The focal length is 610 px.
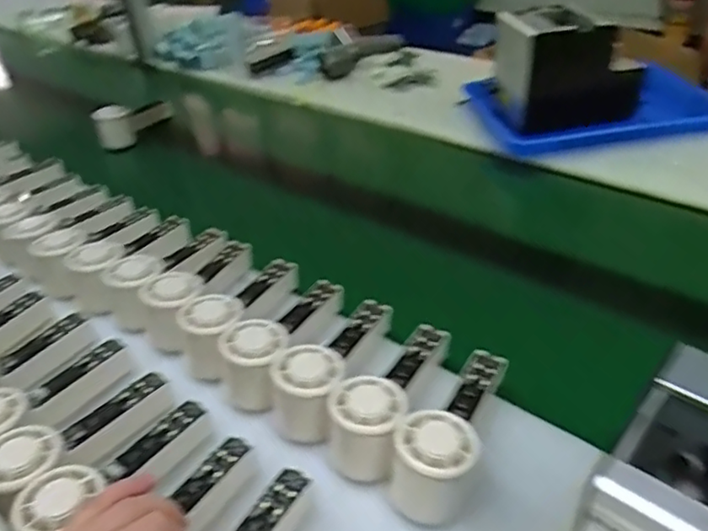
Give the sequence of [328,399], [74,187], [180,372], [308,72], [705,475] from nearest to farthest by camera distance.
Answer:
[705,475]
[328,399]
[180,372]
[74,187]
[308,72]

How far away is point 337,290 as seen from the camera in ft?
1.97

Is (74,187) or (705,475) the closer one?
(705,475)

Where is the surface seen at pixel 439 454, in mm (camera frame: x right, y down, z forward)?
(56, 123, 397)

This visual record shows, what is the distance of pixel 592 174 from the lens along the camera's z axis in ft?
2.75

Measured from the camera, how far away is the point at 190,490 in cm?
42.0

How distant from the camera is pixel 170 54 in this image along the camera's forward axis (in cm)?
126.5

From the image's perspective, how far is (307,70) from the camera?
1201 mm

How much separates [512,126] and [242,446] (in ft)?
2.15

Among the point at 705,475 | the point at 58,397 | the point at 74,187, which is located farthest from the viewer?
the point at 74,187

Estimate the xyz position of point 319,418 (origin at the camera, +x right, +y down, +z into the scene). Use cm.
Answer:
(-2.6, 11.8, 47.3)

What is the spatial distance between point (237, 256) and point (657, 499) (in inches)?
18.89

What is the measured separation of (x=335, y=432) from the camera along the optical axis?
45.6 cm

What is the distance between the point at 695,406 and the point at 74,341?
0.51 m

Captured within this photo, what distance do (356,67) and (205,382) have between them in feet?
2.76

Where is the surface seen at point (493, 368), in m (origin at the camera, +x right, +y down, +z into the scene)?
(0.114, 0.085, 0.501)

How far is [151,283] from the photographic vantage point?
0.58 m

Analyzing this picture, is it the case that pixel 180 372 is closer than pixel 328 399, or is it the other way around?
pixel 328 399

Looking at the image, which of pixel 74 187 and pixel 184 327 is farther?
pixel 74 187

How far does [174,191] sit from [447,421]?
2.905 feet

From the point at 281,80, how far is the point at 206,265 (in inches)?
25.07

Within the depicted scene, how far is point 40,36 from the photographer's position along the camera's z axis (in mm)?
1535

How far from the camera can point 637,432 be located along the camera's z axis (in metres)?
0.31
